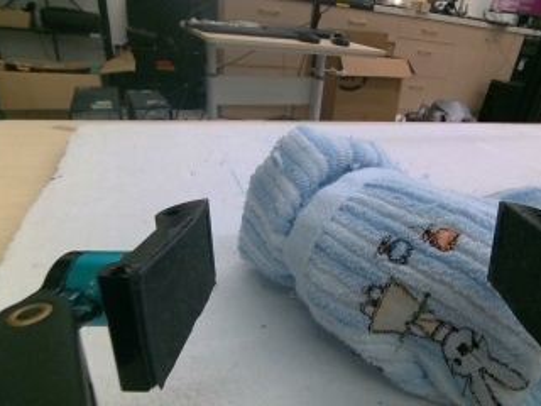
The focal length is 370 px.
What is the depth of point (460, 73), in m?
2.898
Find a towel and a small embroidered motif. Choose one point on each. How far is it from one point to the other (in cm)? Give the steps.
Towel: pixel (367, 239), depth ≈ 13.8 cm
Small embroidered motif: pixel (401, 317), depth ≈ 13.1 cm
Difference across the image ≈ 2.9 cm
Depth difference = 13.8 − 13.1 = 0.7 cm
Total distance = √(difference across the image² + depth difference²) = √(2.9² + 0.7²) = 3.0 cm
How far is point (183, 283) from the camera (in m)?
0.078
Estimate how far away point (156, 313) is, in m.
0.066
